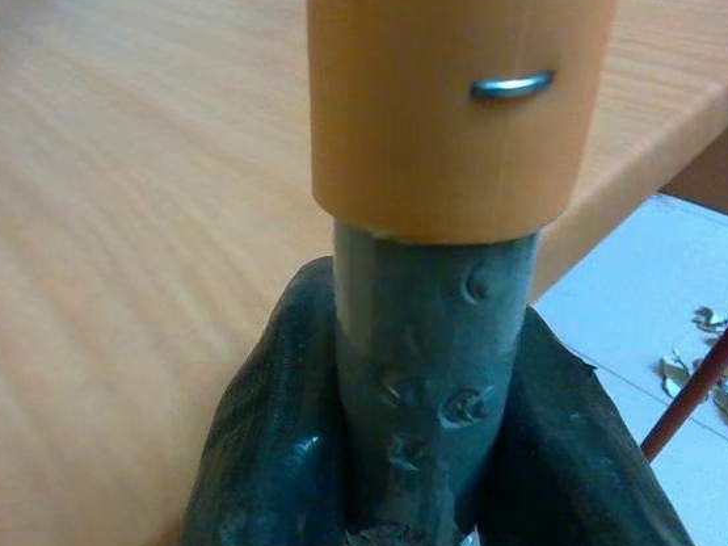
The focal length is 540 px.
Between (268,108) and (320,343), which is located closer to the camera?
(320,343)

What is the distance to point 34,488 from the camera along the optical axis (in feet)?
0.311

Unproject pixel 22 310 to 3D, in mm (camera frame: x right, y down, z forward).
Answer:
(-84, 9, 129)

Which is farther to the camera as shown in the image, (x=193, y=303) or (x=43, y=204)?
(x=43, y=204)

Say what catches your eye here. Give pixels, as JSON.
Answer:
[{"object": "grey broom handle", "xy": [432, 336]}]

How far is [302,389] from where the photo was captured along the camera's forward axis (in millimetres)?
62

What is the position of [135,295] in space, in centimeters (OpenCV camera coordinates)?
(-5.7, 0.6, 13.1)

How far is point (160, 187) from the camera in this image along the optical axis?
169 mm

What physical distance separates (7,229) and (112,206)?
3.1 centimetres

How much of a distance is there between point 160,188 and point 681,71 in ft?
0.650

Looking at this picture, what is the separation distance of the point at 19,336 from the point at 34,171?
3.40 inches

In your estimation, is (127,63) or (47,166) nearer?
(47,166)

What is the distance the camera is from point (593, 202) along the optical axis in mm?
156

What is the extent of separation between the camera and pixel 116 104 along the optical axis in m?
0.221

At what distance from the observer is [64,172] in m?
0.181

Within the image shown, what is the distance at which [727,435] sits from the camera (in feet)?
2.759

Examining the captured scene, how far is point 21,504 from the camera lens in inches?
3.68

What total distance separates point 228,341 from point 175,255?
3.9 centimetres
